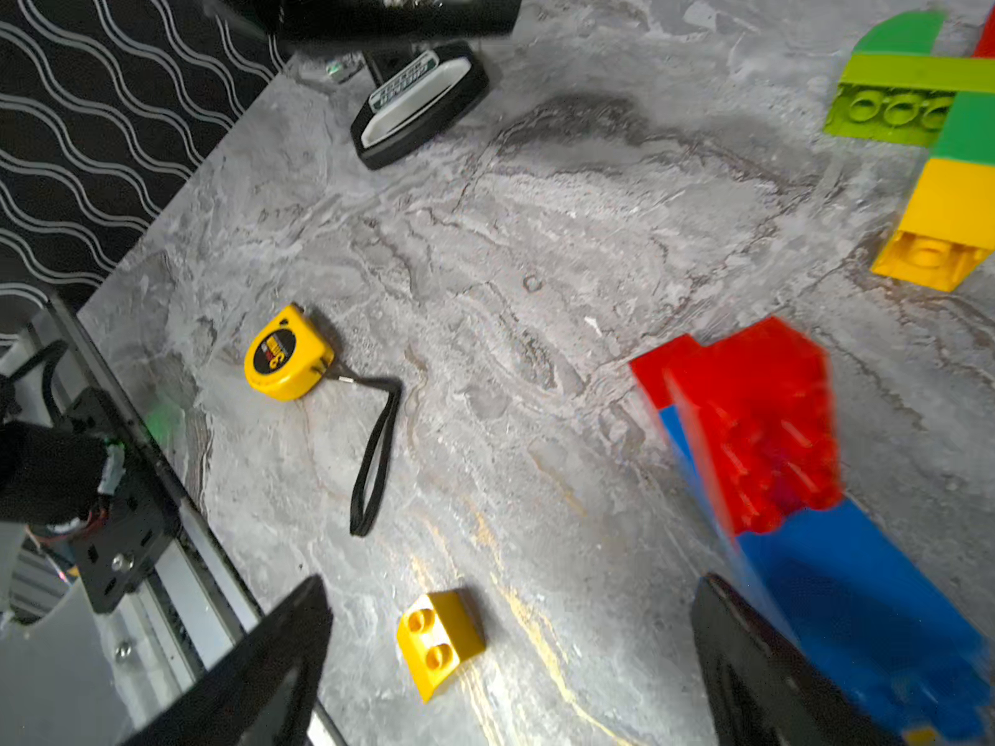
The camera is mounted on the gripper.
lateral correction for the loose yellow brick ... left
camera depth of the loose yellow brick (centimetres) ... 19
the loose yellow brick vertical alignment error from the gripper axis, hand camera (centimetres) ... 10 down
